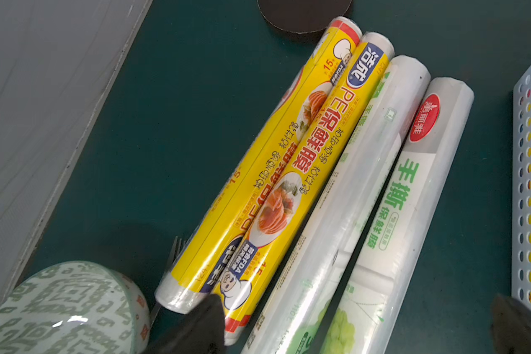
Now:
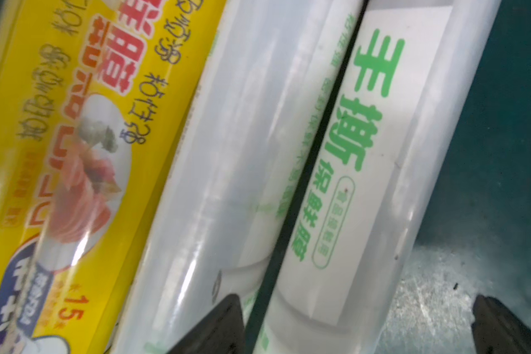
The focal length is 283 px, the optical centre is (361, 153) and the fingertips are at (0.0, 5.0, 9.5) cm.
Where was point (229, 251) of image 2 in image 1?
[341, 242]
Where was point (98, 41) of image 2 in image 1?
[290, 151]
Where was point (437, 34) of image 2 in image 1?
[430, 162]
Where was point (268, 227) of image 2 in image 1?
[356, 235]
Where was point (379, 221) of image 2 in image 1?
[407, 231]
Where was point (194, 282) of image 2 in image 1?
[327, 253]
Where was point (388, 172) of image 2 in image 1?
[412, 211]
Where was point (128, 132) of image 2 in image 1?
[302, 188]
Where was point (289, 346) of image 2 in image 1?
[366, 287]
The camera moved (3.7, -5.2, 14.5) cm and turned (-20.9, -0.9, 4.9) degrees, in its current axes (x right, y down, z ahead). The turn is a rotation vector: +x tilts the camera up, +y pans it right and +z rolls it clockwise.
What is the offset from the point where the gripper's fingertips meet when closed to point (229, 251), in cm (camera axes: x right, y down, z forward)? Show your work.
Match in image 1: (341, 242)
Lens distortion: small
With the camera's turn undone = (341, 242) rotated by (20.9, 0.9, -4.9) degrees = (349, 137)
Parallax in x = 349 − 229 = 120 px
Pixels from centre = 349 − 361 = -12 px
Depth = (focal length × move right − pixels from centre × move ahead) / parallax = (283 × 3.7 − (-12) × 14.5) / 120 = (1047.1 − (-174)) / 120 = 1221.1 / 120 = 10.2 cm
Right of the camera ≈ -4.7 cm
Down from the camera ≈ 3.3 cm
From the fingertips = (right, down, depth) − fingertips = (-4.7, 3.3, 10.2) − (0.0, 5.0, 9.5) = (-4.7, -1.7, 0.7) cm
Is that point where the fingertips would close? maybe
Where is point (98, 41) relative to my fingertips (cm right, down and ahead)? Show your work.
Match in image 1: (290, 151)
Lens distortion: small
With the camera's turn undone = (290, 151) rotated by (20.9, 0.9, -4.9) degrees = (285, 50)
Parallax in x = 285 − 98 = 187 px
Pixels from centre = 285 − 361 = -76 px
Depth = (focal length × move right − pixels from centre × move ahead) / parallax = (283 × 3.7 − (-76) × 14.5) / 187 = (1047.1 − (-1102)) / 187 = 2149.1 / 187 = 11.5 cm
Right of the camera ≈ -10.7 cm
Down from the camera ≈ -4.3 cm
From the fingertips = (right, down, depth) − fingertips = (-10.7, -4.3, 11.5) − (0.0, 5.0, 9.5) = (-10.7, -9.3, 2.0) cm
Is that point where the fingertips would close? no
